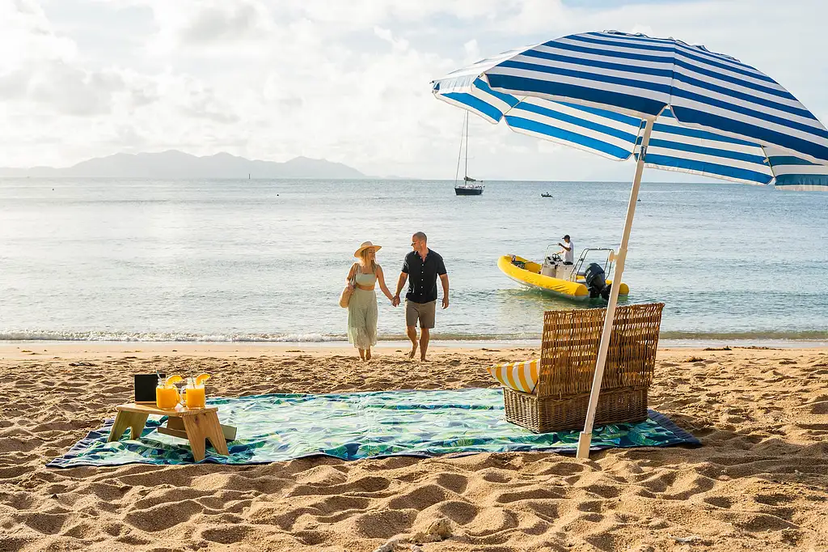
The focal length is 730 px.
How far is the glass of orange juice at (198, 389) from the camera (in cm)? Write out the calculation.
Edges: (200, 374), (194, 409)
Actual size ≈ 24.0 cm
Size in pixels = sqrt((200 - 194)^2 + (409 - 374)^2) = 36 px
Depth = focal length * actual size / size in pixels = 730 * 24.0 / 36 = 486.7 cm
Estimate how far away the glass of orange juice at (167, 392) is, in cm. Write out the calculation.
Edges: (170, 375), (170, 410)
Actual size ≈ 22.9 cm
Size in pixels = 410 - 375 = 35 px
Depth = focal length * actual size / size in pixels = 730 * 22.9 / 35 = 477.6 cm
